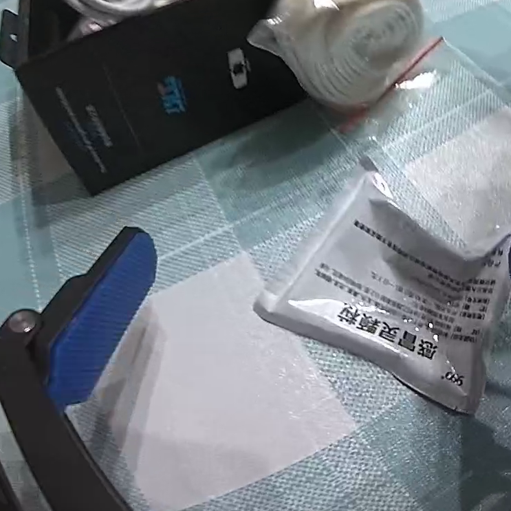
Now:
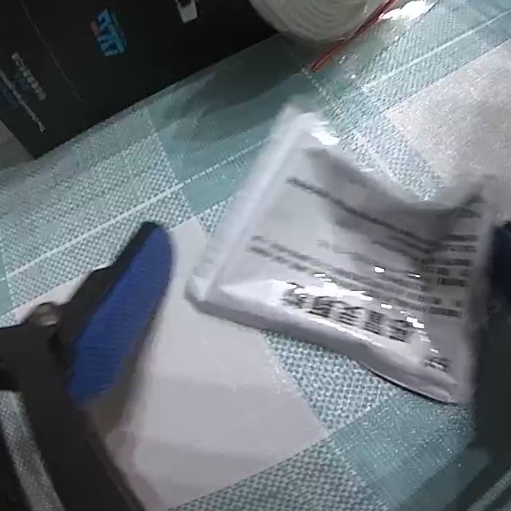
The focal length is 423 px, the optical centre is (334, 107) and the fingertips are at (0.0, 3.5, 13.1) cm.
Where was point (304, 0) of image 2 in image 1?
[339, 76]
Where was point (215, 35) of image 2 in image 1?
[255, 97]
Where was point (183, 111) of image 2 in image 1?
[229, 163]
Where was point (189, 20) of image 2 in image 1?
[240, 87]
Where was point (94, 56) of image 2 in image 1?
[157, 113]
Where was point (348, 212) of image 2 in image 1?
[396, 252]
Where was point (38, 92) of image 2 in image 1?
[105, 140]
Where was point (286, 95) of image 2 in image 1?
[319, 153]
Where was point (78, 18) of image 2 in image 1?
[148, 80]
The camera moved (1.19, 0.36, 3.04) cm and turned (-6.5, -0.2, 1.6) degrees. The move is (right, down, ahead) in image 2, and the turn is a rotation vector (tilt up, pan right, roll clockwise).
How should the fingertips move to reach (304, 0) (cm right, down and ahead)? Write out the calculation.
Match in image 1: (339, 76)
Lens distortion: small
Without the rotation = (339, 76) rotated by (6.5, 0.2, -1.6) degrees = (339, 27)
Parallax in x = 339 - 304 = 35 px
Pixels from centre = 339 - 334 = 5 px
Depth = (focal length × move right - pixels from centre × move ahead) / parallax = (423 × 1.19 - 5 × 3.04) / 35 = (503.37 - 15.2) / 35 = 488.17 / 35 = 13.9 cm
Right of the camera = (x - centre x) × depth / focal length = (304 - 334) × 13.9 / 423 = -1.0 cm
Down from the camera = (y - centre y) × depth / focal length = (0 - 107) × 13.9 / 423 = -3.5 cm
Offset = (right, down, depth) - fingertips = (-1.0, -3.5, 13.9) - (0.0, 3.5, 13.1) = (-1.0, -7.0, 0.8) cm
Between the fingers? no
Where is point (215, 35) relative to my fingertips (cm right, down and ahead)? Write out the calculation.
Match in image 1: (255, 97)
Lens distortion: too large to triangulate
Estimated depth ≈ 15.2 cm
Right of the camera ≈ -4.4 cm
Down from the camera ≈ -2.7 cm
Offset = (right, down, depth) - fingertips = (-4.4, -2.7, 15.2) - (0.0, 3.5, 13.1) = (-4.4, -6.2, 2.1) cm
Between the fingers? no
